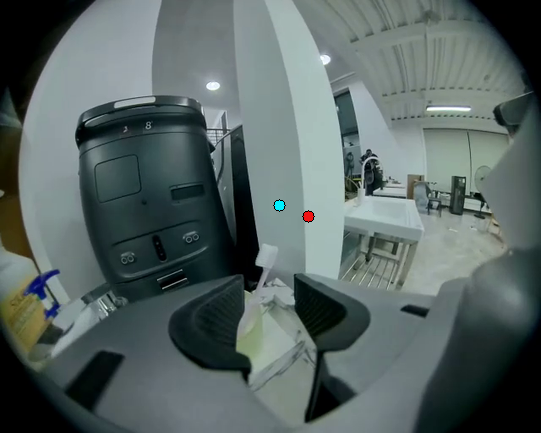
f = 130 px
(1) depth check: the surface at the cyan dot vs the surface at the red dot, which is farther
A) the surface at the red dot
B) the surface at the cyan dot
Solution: B
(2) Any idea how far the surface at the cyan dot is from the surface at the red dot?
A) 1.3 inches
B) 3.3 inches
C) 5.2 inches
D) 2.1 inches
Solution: B
